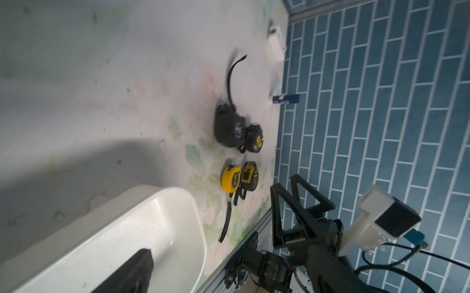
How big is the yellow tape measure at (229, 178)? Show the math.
Real size ≈ 5.9 cm
Edges: (229, 192), (231, 165)
Size in pixels = √((231 - 229)² + (192 - 165)²) = 27 px
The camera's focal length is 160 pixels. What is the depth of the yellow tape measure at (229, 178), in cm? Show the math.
Depth = focal length · real size / size in pixels = 160 · 5.9 / 27 = 35.0 cm
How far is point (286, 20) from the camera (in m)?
0.577
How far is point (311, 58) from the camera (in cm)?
61.3
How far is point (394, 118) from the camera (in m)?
0.516
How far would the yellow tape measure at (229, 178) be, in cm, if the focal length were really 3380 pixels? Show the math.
Depth = focal length · real size / size in pixels = 3380 · 5.9 / 27 = 738.6 cm
